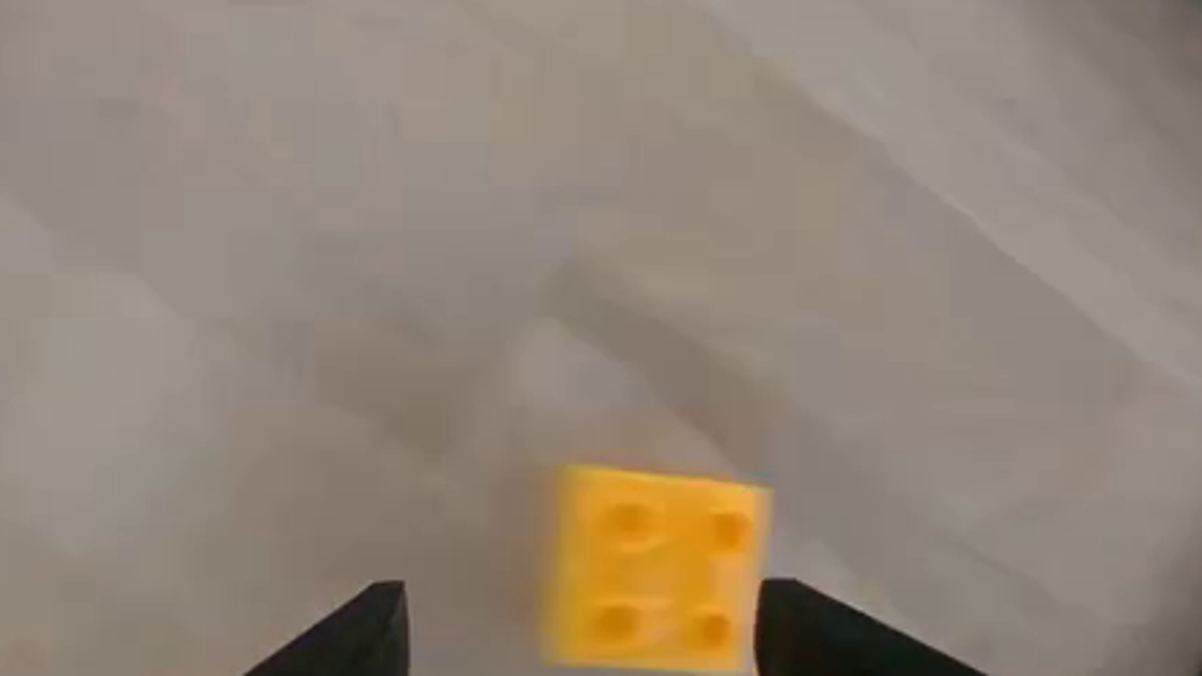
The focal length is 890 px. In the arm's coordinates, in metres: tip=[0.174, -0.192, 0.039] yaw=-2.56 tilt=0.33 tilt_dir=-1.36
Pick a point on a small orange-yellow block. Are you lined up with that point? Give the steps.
Small orange-yellow block: pixel (658, 532)
Going straight down, the gripper lands at: (524, 559)
Offset right in the picture ≈ 0.017 m
Offset up in the picture ≈ 0.006 m
Picture right, in the arm's axes = (cos(yaw), sin(yaw)) = (cos(-2.56), sin(-2.56)) = (-0.836, -0.549)
Picture up, in the arm's axes = (-sin(yaw), cos(yaw)) = (0.549, -0.836)
Move = offset right × picture right + offset up × picture up = 0.017 × (-0.836, -0.549) + 0.006 × (0.549, -0.836) = (-0.011, -0.014) m
Target = tip + move = (0.174, -0.192) + (-0.011, -0.014) = (0.163, -0.206) m
Distance to move = √((-0.011)² + (-0.014)²) = 0.018 m
Lined up (within 0.02 m)? 0.018 < 0.02, so yes
